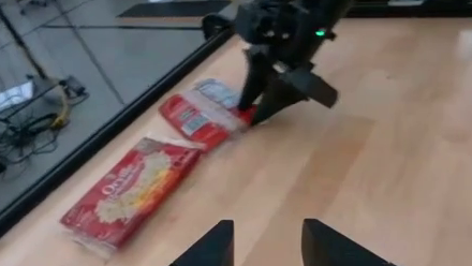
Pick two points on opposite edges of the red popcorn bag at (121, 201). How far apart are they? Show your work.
Actual size ≈ 17.4 cm
Edge pixels: (80, 243), (183, 140)
Size in pixels = √((183 - 80)² + (243 - 140)²) = 146 px
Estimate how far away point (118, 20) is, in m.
4.025
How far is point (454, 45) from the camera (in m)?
0.486
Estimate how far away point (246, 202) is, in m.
0.368
